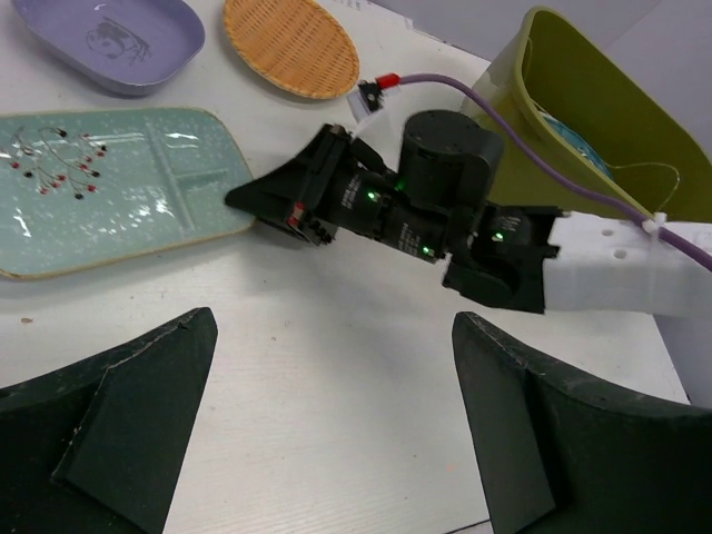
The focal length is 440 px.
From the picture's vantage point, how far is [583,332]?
0.610 metres

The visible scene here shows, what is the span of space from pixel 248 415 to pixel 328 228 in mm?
183

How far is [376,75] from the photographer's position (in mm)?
617

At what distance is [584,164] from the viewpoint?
1.475ft

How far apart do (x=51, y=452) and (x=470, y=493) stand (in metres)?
0.436

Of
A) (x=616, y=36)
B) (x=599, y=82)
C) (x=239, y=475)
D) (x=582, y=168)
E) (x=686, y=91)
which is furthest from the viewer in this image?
(x=616, y=36)

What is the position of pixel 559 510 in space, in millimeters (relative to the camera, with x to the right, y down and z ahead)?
(37, 42, 76)

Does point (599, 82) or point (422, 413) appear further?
point (599, 82)

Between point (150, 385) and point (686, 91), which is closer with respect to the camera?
point (150, 385)

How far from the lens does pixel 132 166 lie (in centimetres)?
37.6

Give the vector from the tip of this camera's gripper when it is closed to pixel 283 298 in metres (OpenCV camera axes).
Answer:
(-0.056, 0.009, 0.265)

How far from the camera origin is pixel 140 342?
0.109 m

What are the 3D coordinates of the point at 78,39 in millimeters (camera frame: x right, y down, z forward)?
(-258, -222, 414)

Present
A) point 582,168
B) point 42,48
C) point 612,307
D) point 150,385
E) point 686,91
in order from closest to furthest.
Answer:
point 150,385
point 612,307
point 42,48
point 582,168
point 686,91

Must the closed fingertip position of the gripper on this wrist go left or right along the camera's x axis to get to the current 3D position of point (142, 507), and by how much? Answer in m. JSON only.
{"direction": "left", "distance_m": 0.042}

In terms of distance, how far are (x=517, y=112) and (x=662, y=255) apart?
236mm

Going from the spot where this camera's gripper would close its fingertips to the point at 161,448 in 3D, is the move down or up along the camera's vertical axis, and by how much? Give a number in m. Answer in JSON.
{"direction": "down", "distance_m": 0.028}

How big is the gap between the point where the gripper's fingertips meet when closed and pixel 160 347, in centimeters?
5.8

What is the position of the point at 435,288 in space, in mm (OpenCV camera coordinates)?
(102, 20, 510)

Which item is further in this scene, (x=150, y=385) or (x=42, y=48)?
(x=42, y=48)

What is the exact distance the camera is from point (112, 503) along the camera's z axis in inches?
3.44

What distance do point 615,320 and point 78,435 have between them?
29.10 inches

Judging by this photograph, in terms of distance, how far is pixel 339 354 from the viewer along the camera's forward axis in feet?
1.375

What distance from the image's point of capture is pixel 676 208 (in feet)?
2.147

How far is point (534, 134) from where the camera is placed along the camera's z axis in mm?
453

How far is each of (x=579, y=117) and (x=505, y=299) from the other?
0.499 meters

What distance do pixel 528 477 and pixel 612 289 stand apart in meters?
0.265
